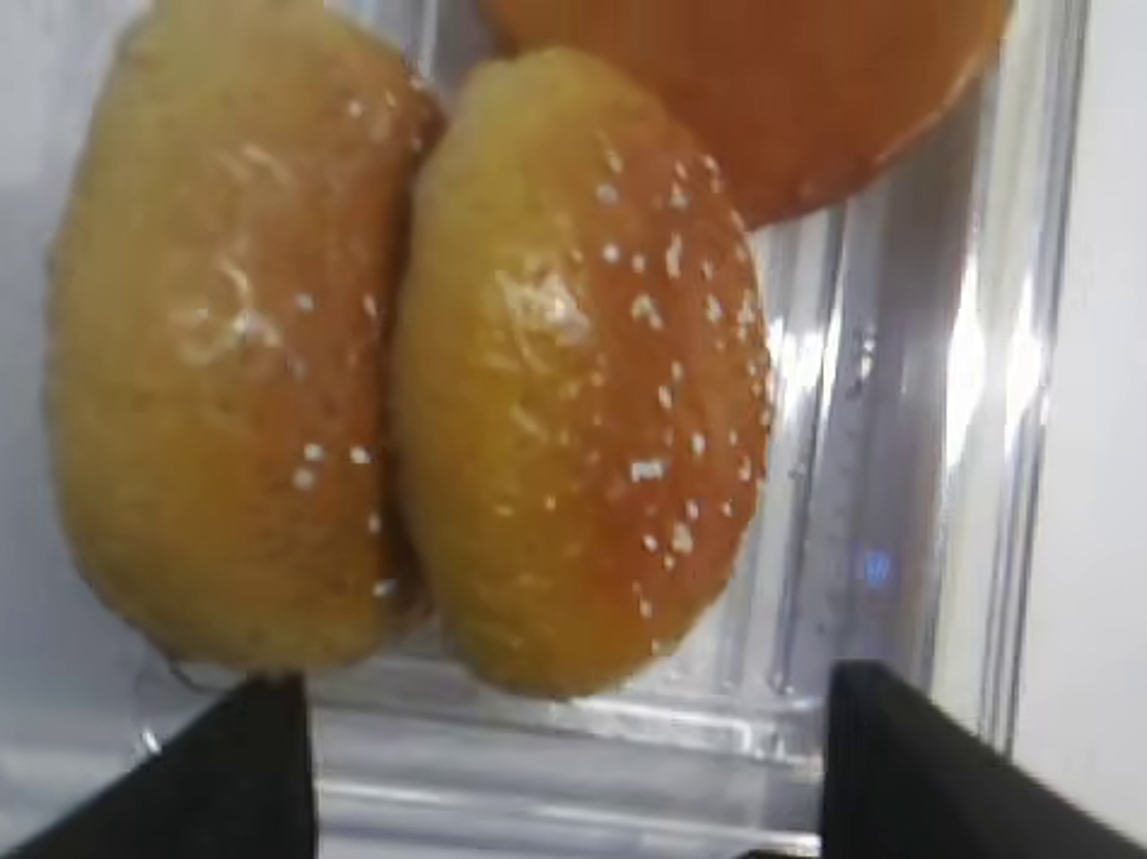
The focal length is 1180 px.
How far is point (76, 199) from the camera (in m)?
0.134
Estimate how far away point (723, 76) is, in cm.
20.3
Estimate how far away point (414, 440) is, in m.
0.146
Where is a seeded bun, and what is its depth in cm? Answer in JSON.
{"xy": [580, 363], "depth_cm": 14.7}
